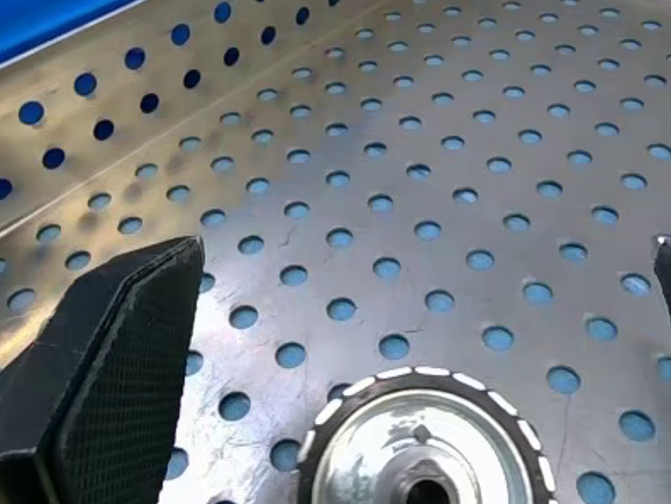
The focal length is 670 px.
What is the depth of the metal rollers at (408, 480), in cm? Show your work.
Physical size ≈ 4.3 cm
Edge pixels: (294, 480), (553, 482)
Size in the image = √((553 − 294)² + (482 − 480)²) = 259 px
Distance from the camera = focal length × physical size ÷ size in the image = 670 × 4.3 ÷ 259 = 11.1 cm
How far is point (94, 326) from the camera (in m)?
0.070
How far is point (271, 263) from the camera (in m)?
0.159
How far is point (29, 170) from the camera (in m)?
0.170
